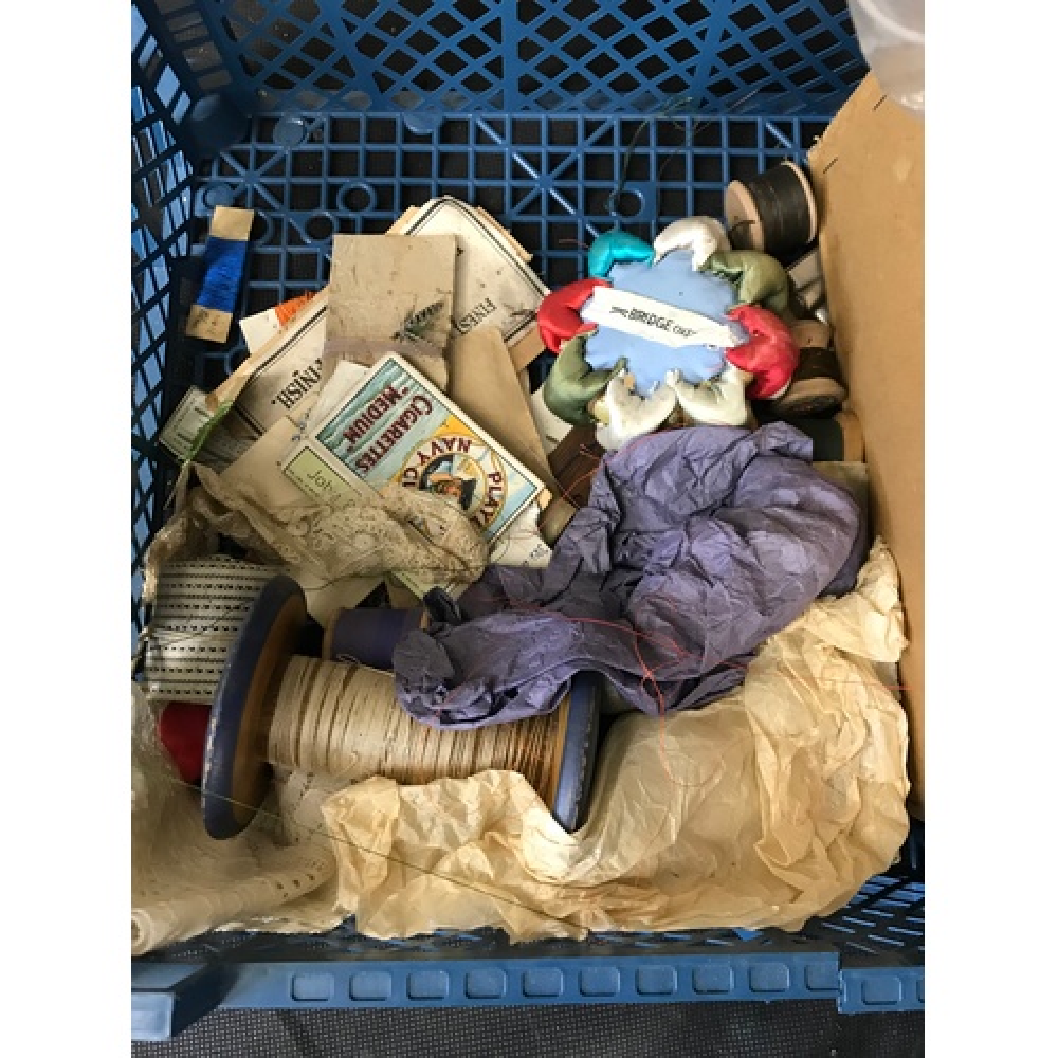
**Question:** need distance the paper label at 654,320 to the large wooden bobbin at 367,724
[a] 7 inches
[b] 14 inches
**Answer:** [a]

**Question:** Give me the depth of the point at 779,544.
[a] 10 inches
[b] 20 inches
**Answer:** [b]

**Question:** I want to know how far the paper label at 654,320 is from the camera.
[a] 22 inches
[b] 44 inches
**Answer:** [a]

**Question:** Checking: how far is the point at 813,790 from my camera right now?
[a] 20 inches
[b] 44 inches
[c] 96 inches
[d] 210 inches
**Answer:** [a]

